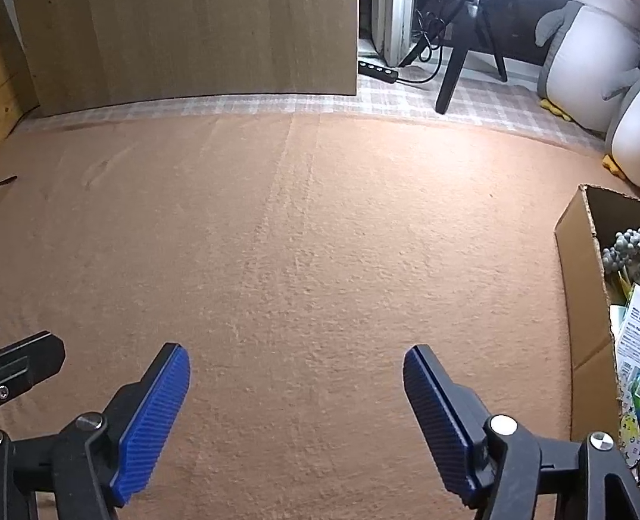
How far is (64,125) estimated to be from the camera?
46.4 cm

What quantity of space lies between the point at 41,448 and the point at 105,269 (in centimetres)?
28.5

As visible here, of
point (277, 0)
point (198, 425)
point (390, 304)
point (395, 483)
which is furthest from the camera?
point (277, 0)

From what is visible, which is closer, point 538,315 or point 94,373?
point 94,373

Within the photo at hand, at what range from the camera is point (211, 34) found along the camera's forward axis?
0.403 m

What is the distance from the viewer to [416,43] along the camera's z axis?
1.537ft

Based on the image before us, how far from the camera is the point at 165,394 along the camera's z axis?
0.278 ft

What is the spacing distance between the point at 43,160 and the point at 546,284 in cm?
64.0

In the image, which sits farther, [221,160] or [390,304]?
[221,160]

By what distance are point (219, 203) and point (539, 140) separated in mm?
406

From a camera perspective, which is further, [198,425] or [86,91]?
[86,91]

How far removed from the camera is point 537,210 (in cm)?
33.2

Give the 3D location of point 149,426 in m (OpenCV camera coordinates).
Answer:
(-0.039, 0.039, 0.073)

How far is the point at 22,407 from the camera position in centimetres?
22.1

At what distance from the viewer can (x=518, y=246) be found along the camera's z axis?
30.8cm

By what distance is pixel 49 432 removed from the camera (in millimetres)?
213

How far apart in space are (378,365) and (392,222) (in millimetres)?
132

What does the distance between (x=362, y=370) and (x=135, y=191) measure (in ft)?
0.975

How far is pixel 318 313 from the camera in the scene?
278mm

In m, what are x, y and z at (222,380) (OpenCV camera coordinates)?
(-0.068, 0.087, 0.248)

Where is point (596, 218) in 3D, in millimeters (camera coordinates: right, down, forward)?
(274, -39, 286)

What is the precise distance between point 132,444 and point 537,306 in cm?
30.6

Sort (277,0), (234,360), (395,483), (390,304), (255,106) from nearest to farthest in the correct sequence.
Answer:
1. (395,483)
2. (234,360)
3. (390,304)
4. (277,0)
5. (255,106)
